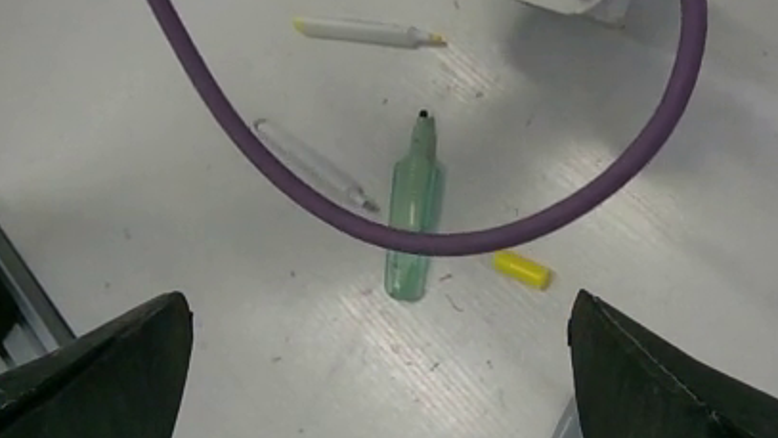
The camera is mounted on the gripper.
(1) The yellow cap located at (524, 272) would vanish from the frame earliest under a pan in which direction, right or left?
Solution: Left.
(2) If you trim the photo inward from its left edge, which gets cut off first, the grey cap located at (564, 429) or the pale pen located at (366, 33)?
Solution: The pale pen.
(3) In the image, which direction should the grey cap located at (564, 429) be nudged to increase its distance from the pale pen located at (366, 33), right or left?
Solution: Right.
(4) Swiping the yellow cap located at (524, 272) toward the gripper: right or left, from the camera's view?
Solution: Left.
